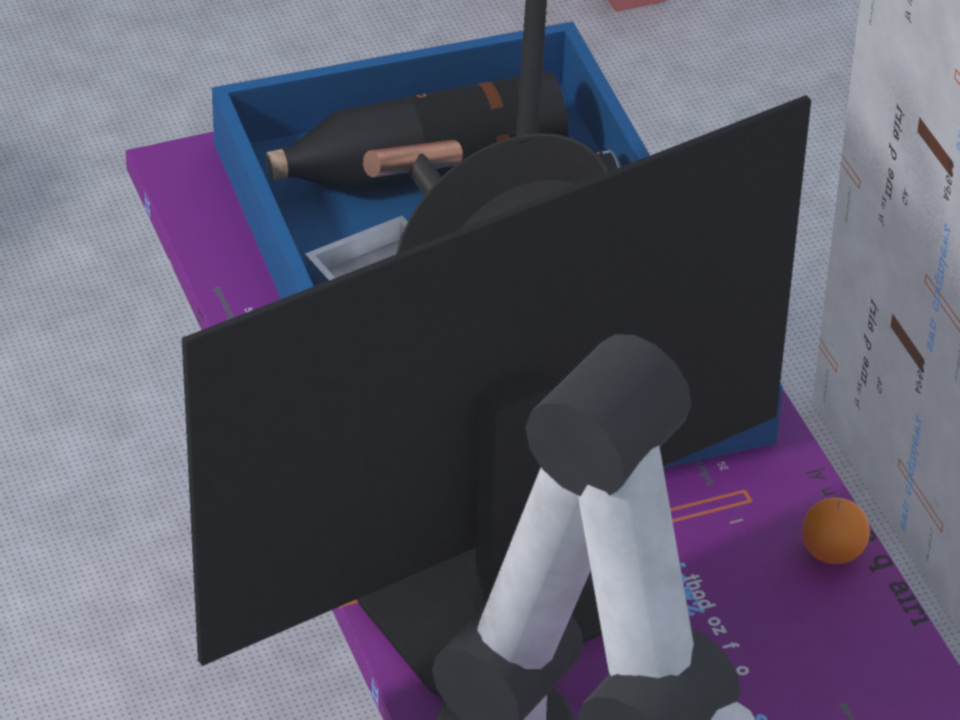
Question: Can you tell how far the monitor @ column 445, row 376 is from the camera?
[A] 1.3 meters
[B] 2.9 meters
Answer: B

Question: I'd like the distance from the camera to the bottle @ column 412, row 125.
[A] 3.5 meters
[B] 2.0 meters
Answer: A

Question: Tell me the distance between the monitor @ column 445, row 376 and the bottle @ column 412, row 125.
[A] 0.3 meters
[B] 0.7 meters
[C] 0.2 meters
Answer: B

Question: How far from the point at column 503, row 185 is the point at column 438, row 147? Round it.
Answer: 0.1 meters

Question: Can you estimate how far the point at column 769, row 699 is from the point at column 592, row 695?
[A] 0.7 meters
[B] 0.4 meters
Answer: B

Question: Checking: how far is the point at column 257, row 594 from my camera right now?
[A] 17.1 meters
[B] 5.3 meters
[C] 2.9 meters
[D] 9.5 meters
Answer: C

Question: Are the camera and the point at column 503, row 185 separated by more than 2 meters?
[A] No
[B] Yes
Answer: B

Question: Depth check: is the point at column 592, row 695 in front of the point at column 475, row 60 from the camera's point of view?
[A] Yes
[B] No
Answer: A

